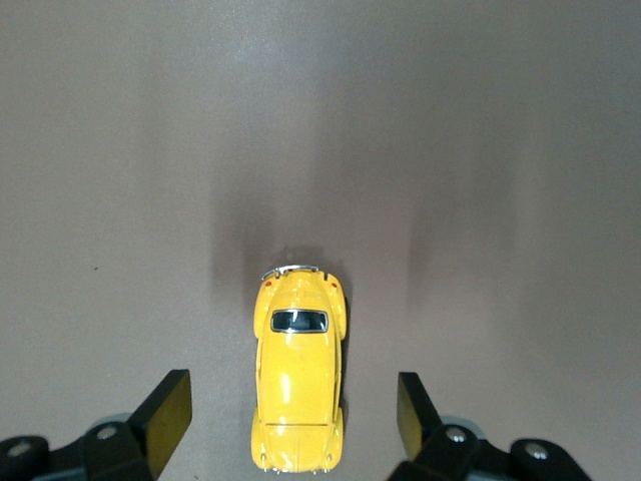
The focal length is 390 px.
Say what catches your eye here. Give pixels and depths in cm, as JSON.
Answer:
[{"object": "car", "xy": [297, 386], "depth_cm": 18.5}]

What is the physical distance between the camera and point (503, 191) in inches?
8.22

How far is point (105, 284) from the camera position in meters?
0.21

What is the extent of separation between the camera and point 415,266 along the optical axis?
0.21 m

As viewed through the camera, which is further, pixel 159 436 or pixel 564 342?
pixel 564 342

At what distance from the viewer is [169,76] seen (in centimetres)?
20.0

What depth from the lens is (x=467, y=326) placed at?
8.40 inches

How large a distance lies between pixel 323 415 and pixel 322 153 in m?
0.13

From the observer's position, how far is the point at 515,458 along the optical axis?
0.320ft

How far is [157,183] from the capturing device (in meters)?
0.20

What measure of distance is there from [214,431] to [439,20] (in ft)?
0.83

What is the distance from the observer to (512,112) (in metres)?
0.21

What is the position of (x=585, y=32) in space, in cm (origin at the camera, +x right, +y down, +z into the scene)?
(13.9, -11.1, 20.4)

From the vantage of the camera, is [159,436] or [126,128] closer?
[159,436]

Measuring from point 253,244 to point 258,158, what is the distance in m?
0.04

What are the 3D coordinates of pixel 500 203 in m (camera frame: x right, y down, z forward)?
(0.096, -0.021, 0.209)

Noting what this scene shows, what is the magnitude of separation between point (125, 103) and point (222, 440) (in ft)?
0.62
